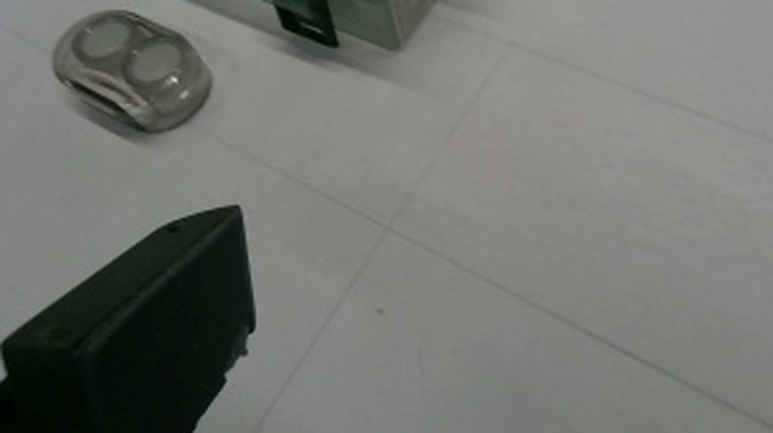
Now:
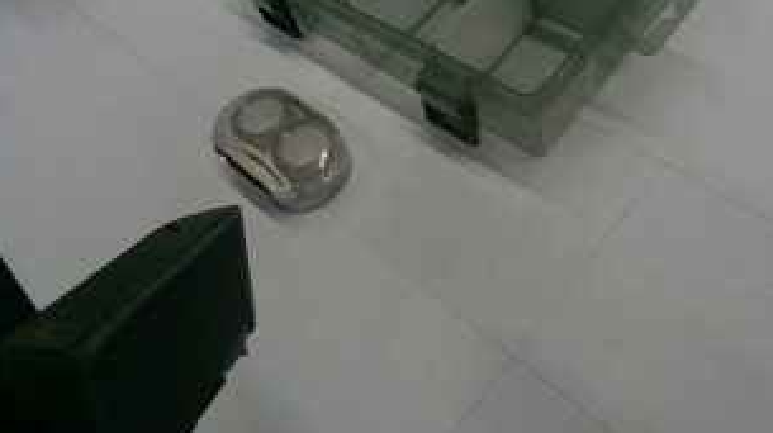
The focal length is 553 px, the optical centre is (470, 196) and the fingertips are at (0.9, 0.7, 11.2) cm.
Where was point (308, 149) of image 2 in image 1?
[160, 65]
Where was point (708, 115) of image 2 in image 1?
out of view
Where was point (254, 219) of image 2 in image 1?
[115, 146]
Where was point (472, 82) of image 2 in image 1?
out of view
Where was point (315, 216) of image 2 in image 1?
[178, 133]
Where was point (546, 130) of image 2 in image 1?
[397, 20]
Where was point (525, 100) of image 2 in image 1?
out of view
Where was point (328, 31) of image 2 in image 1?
out of view
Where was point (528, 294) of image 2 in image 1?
[397, 173]
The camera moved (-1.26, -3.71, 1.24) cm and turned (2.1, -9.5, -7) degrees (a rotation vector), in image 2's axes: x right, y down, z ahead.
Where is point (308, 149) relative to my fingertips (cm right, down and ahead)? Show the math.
In image 1: (160, 65)
Lens distortion: small
With the camera's turn undone = (160, 65) rotated by (-2.1, 9.5, 7) degrees = (288, 66)
Disparity in y = 66 − 149 = -83 px
Pixels from centre = 66 − 196 = -130 px
Depth = (focal length × move down − pixels from centre × move ahead) / disparity = (553 × (-3.71) − (-130) × 1.24) / (-83) = (-2051.63 − (-161.2)) / (-83) = -1890.43 / (-83) = 22.8 cm
Right of the camera = (x − centre x) × depth / focal length = (308 − 470) × 22.8 / 553 = -6.7 cm
Down from the camera = (y − centre y) × depth / focal length = (149 − 196) × 22.8 / 553 = -1.9 cm
Offset = (right, down, depth) − fingertips = (-6.7, -1.9, 22.8) − (0.9, 0.7, 11.2) = (-7.6, -2.6, 11.6) cm
Between the fingers? no
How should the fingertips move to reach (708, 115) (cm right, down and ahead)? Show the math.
In image 1: out of view, so can't triangulate
Depth ≈ 21.7 cm
Right of the camera = (x − centre x) × depth / focal length = (708 − 470) × 21.7 / 553 = 9.3 cm
Down from the camera = (y − centre y) × depth / focal length = (115 − 196) × 21.7 / 553 = -3.2 cm
Offset = (right, down, depth) − fingertips = (9.3, -3.2, 21.7) − (0.9, 0.7, 11.2) = (8.4, -3.9, 10.5) cm
Between the fingers? no
